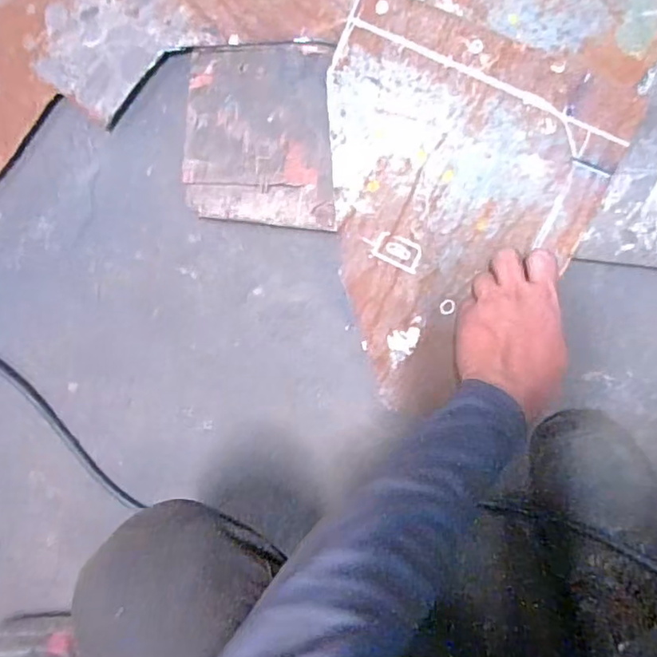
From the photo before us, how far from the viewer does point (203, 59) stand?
540 millimetres

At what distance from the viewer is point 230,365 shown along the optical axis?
58.3 cm

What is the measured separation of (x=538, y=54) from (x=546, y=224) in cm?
14.7

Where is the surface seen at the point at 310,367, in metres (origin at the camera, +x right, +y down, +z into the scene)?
(-0.017, 0.040, 0.570)

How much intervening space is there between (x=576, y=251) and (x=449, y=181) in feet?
0.437

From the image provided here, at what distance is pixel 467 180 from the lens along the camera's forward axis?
0.505m

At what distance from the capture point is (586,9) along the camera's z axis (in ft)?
1.570

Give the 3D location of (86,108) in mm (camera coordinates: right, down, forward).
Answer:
(-236, -215, 565)

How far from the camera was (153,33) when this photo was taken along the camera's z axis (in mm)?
546

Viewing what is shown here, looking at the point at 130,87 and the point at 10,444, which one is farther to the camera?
the point at 10,444

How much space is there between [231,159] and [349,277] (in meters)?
0.159

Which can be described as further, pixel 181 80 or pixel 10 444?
pixel 10 444

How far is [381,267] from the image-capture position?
1.734 feet

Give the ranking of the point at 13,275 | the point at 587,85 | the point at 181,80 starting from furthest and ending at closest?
the point at 13,275, the point at 181,80, the point at 587,85

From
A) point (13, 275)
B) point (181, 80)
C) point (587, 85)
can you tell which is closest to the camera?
point (587, 85)

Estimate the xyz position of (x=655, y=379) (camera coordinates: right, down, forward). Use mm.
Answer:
(310, 48, 514)

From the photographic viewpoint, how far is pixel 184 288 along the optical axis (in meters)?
0.582

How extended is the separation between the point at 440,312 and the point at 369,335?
0.071 meters

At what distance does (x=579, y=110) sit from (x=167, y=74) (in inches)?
15.09

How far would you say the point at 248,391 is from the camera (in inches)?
22.86

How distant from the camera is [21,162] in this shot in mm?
587

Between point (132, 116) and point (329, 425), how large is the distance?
363 mm
